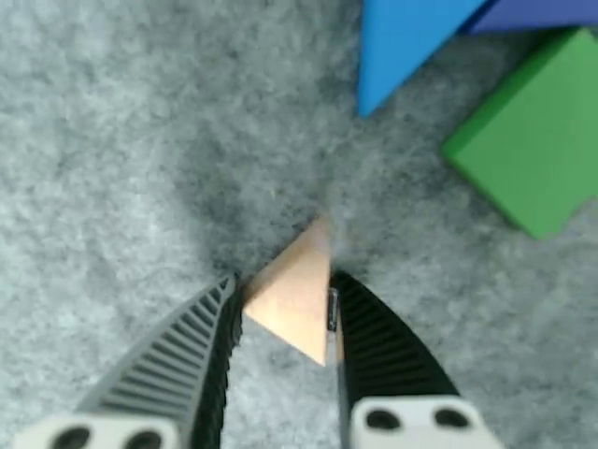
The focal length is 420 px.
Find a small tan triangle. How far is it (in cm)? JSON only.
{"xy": [289, 304], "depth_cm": 11.3}
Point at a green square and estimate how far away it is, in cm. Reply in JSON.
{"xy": [528, 155], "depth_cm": 9.4}
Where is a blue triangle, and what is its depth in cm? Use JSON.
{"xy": [405, 42], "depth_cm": 8.2}
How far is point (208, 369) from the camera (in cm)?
8.8
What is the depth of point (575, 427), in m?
0.157
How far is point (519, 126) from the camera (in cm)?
9.1
